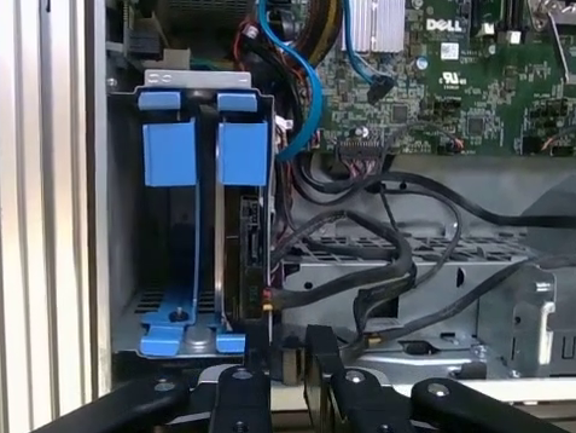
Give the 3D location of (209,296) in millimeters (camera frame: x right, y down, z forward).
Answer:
(-42, 42, 250)

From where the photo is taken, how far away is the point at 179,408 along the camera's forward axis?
105mm

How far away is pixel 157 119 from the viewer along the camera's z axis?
0.197 metres

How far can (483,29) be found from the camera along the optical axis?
331 mm

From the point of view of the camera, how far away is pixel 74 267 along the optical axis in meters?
0.351

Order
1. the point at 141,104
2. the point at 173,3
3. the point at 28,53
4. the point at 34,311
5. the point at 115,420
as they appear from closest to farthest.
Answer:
the point at 115,420, the point at 141,104, the point at 173,3, the point at 28,53, the point at 34,311

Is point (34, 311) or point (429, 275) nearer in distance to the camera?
point (429, 275)

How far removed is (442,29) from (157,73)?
0.235 metres

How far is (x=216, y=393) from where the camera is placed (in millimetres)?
107

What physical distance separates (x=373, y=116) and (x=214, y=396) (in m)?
0.271

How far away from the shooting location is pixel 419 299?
11.09 inches

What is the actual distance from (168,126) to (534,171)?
1.000ft

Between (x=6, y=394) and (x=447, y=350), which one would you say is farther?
(x=6, y=394)

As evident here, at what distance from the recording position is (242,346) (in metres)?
0.204

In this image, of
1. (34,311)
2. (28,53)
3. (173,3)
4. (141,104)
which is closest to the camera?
(141,104)

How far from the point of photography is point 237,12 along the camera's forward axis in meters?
0.276

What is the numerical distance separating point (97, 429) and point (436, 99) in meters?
0.322

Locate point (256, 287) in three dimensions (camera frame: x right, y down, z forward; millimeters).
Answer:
(-14, 30, 208)

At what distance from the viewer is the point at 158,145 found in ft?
0.639

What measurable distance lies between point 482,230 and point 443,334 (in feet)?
0.387

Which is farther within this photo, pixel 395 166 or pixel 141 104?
pixel 395 166

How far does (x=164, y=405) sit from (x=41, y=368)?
1.029 feet

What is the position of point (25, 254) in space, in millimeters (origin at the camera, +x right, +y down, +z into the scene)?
(-197, 29, 344)
